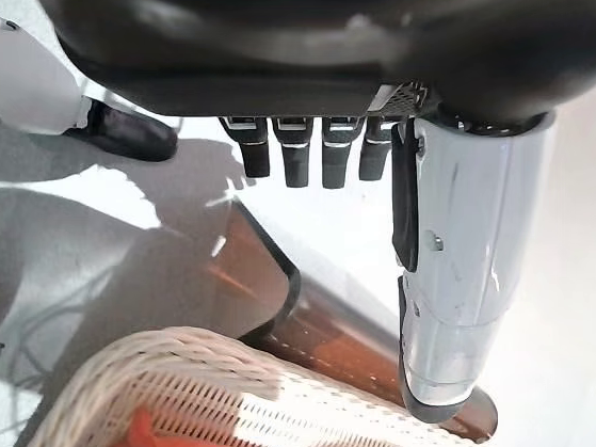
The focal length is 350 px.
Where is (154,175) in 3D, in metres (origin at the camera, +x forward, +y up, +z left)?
(0.531, 0.073, 0.215)

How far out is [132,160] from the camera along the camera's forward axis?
520 mm

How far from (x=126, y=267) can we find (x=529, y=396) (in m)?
1.17

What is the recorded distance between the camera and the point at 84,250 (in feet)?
1.64

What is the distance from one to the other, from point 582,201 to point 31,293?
146.7 cm

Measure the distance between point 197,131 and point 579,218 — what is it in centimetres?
124.3

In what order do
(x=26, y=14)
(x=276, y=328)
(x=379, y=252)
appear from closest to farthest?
(x=276, y=328), (x=26, y=14), (x=379, y=252)

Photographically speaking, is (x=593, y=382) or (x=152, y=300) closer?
(x=152, y=300)

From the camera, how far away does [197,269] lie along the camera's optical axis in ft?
1.85

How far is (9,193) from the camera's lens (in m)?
0.46

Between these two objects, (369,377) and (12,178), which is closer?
(369,377)

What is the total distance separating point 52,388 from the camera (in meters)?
0.49

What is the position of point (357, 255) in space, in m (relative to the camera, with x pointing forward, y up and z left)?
(0.695, -0.064, -0.120)

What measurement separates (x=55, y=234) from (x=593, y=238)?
150.6 centimetres

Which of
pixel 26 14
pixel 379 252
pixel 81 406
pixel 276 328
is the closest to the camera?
pixel 81 406

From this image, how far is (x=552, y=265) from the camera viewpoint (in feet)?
3.47

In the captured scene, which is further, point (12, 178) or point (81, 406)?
point (12, 178)

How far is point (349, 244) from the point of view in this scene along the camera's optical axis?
684 millimetres

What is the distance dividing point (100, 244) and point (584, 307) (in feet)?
4.70

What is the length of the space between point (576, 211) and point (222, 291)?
1185mm

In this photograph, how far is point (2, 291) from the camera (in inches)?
18.28

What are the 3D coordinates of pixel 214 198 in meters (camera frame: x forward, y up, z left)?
(0.570, 0.041, 0.134)

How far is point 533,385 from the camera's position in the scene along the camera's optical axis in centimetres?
103.6
